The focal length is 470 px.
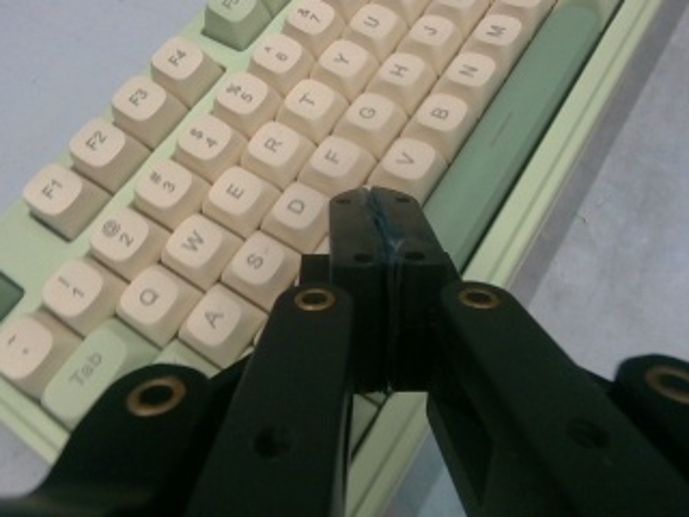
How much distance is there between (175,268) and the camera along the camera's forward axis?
0.426ft

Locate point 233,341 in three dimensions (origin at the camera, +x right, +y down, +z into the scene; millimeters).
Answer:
(-28, 21, 118)

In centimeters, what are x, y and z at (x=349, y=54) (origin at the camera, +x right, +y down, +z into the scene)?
(0.2, -6.6, 15.1)

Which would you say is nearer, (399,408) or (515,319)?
(515,319)

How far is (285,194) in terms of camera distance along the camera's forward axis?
13.4 centimetres

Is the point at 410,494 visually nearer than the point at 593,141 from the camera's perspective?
Yes

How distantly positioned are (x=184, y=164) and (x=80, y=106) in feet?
0.32

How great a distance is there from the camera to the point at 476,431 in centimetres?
7.5

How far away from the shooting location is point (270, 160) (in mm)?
138

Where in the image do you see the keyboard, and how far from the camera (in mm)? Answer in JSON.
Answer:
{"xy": [212, 194], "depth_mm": 135}

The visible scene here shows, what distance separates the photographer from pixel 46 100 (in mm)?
210

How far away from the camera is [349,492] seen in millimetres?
107

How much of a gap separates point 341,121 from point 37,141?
143 millimetres

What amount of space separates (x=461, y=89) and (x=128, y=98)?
10.4 cm

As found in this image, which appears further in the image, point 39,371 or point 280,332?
point 39,371

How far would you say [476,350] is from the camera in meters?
0.07

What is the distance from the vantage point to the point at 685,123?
0.16 metres

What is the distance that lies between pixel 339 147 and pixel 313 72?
33 millimetres
